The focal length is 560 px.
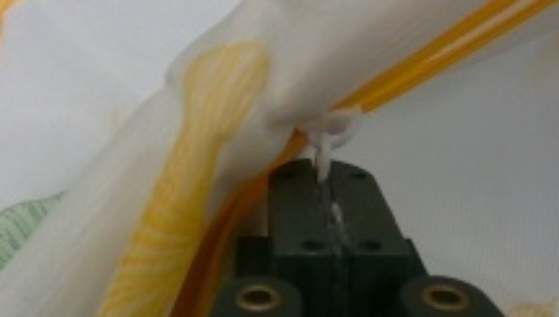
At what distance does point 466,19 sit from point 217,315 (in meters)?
0.06

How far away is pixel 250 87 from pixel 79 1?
0.433 feet

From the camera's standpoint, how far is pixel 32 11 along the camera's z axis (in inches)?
7.41

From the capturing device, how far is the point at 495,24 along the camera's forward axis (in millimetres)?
96

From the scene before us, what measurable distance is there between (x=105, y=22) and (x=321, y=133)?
118 millimetres

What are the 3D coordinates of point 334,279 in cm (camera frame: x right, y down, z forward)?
(0.7, 1.6, 7.6)

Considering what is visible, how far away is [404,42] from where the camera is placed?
9.0 cm

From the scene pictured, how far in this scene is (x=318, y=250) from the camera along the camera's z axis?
0.254 feet

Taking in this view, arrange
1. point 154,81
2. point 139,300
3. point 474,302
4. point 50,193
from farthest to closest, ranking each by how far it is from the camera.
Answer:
point 154,81
point 50,193
point 139,300
point 474,302

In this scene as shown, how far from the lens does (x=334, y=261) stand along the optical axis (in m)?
0.08

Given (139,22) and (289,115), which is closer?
(289,115)

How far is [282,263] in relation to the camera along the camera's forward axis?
7.6cm

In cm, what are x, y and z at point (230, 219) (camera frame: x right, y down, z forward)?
(-0.9, 1.1, 10.4)

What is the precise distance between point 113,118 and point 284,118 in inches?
3.35

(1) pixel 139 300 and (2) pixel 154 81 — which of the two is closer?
(1) pixel 139 300

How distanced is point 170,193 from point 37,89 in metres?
0.10

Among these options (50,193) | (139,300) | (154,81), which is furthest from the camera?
(154,81)

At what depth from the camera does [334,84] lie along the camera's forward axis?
9.2cm

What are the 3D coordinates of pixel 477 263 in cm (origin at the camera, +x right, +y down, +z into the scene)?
(5.1, 2.7, 14.5)

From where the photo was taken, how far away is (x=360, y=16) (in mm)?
85

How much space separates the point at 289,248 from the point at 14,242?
8.5 cm

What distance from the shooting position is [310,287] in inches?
3.01

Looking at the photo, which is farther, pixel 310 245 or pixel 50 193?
pixel 50 193
